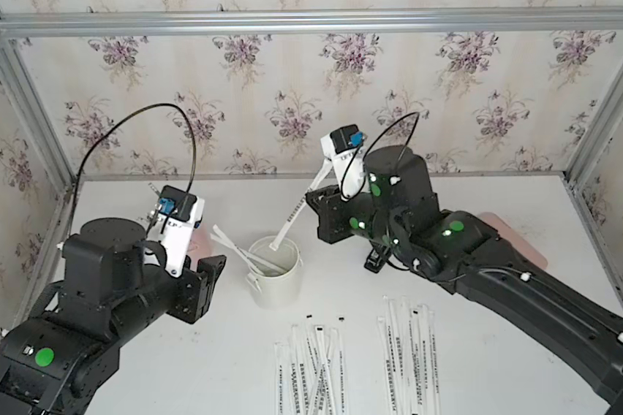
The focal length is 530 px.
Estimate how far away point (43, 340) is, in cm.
44.4
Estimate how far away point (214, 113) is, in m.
1.150
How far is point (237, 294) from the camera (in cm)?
102.3
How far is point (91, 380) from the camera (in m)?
0.450
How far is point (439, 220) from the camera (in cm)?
60.6
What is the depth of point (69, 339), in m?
0.448
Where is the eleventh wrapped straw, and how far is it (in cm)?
(341, 344), 95.7 cm
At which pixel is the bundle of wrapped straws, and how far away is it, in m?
(262, 265), 0.970 m
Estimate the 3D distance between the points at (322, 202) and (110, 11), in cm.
59.8
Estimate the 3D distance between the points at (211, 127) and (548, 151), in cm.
77.7
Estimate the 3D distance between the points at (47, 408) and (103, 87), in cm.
81.7
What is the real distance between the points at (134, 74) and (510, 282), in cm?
85.5
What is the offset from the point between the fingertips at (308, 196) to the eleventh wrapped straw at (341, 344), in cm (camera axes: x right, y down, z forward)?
6.1, 25.6, 16.9
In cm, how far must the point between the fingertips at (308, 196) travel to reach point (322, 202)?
10.9
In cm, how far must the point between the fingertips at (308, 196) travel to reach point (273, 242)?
14.0
